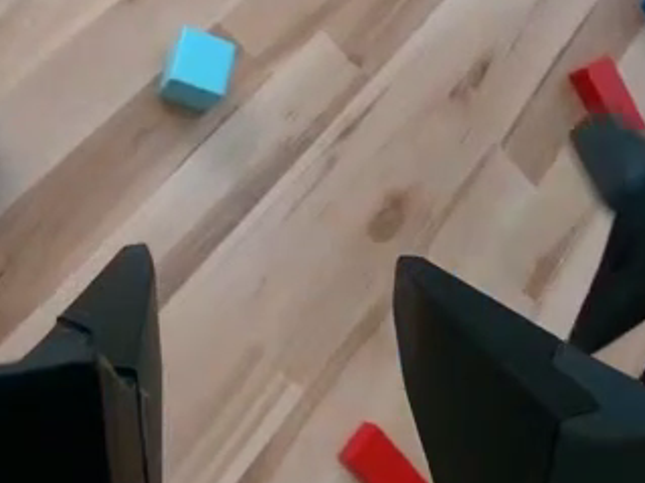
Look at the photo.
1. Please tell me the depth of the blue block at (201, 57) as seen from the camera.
0.332m
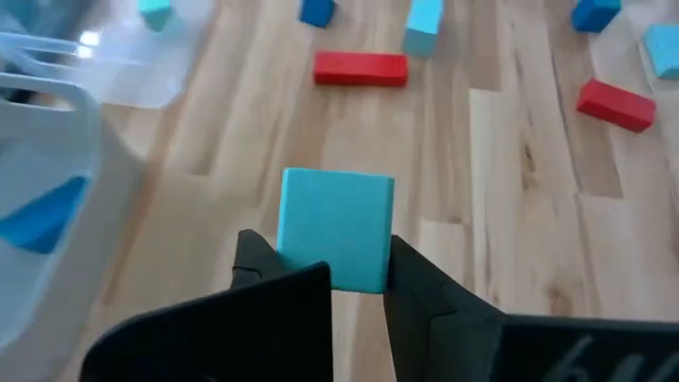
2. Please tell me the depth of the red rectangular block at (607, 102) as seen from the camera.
0.314m
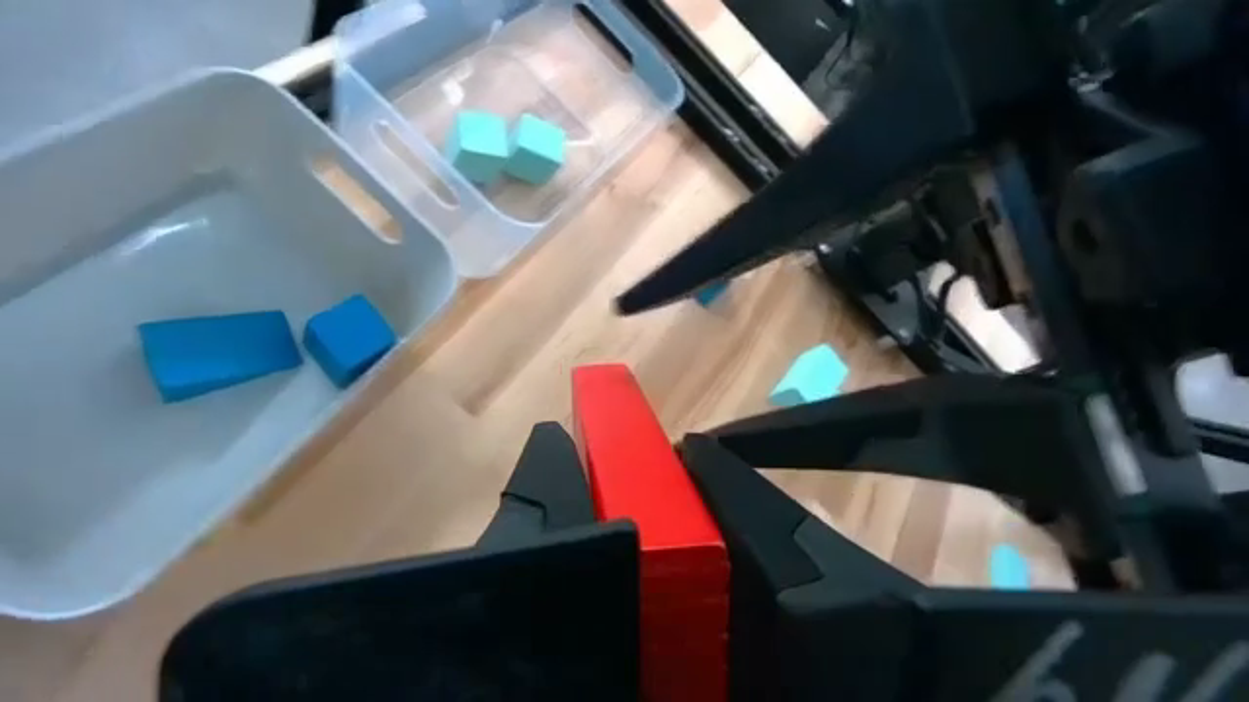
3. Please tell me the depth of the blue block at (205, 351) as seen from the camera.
0.276m
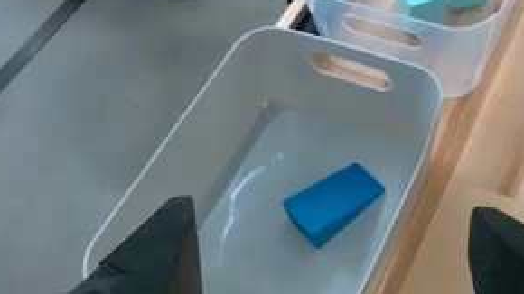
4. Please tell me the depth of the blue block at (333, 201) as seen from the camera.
0.372m
